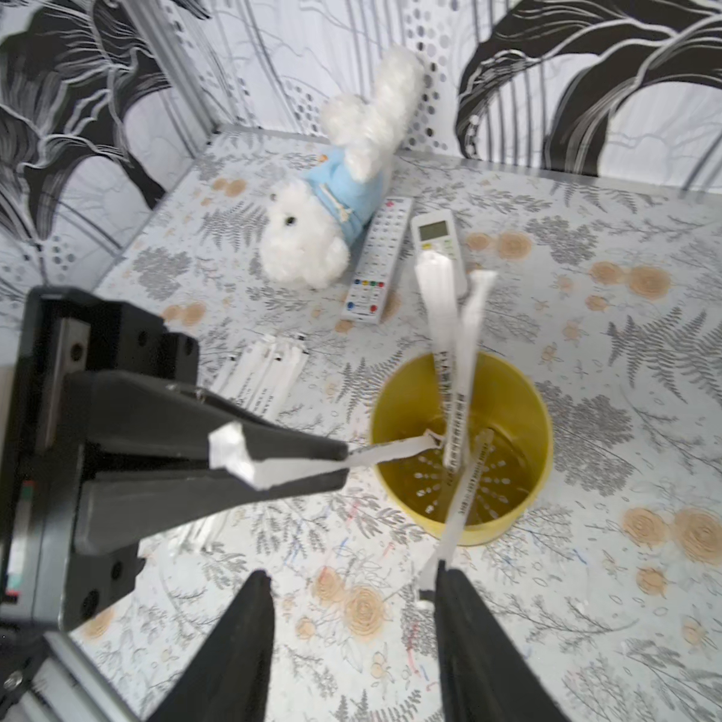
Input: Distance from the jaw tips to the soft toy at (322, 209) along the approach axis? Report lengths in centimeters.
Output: 44.1 cm
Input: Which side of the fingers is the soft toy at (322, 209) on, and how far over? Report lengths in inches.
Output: 1.7 in to the left
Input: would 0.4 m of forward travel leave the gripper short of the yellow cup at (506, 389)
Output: no
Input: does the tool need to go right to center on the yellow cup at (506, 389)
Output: yes
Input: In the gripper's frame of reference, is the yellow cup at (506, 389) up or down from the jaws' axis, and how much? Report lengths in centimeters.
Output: 6.0 cm down
